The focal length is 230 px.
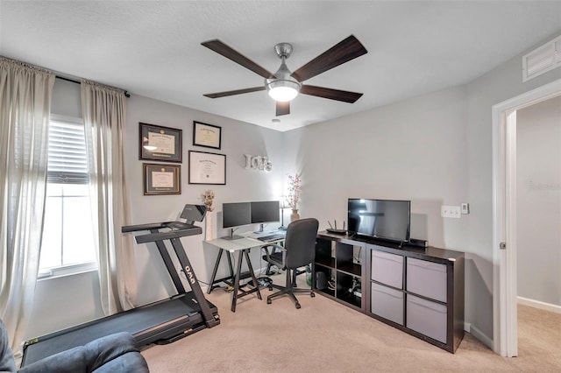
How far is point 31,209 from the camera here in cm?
203

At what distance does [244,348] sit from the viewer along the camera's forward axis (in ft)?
7.03

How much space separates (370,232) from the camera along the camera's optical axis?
9.37 ft

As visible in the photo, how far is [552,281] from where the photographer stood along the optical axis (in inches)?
105

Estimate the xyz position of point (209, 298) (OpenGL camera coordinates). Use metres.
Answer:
(-0.94, -1.49, -3.12)

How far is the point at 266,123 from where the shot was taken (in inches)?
152

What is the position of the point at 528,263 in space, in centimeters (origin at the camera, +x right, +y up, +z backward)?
(295, -91, -279)

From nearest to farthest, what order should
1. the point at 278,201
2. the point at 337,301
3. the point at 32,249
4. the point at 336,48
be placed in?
the point at 336,48 < the point at 32,249 < the point at 337,301 < the point at 278,201

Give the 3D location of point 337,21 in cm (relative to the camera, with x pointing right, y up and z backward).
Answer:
(36, 106, -150)

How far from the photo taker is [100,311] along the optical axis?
242cm

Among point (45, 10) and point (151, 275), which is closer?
point (45, 10)

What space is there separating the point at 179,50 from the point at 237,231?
2581mm

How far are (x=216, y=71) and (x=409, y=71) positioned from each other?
70.1 inches

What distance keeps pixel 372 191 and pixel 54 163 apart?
355cm

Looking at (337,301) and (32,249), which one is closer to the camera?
(32,249)

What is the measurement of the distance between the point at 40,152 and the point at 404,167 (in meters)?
3.74

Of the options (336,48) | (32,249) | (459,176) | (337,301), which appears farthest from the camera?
(337,301)

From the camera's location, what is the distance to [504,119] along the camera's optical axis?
2.03 meters

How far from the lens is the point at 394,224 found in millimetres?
2656

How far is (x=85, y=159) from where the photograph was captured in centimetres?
237

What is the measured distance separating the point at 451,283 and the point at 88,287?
348 centimetres

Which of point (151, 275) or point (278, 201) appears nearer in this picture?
point (151, 275)

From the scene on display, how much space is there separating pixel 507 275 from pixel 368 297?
1251mm
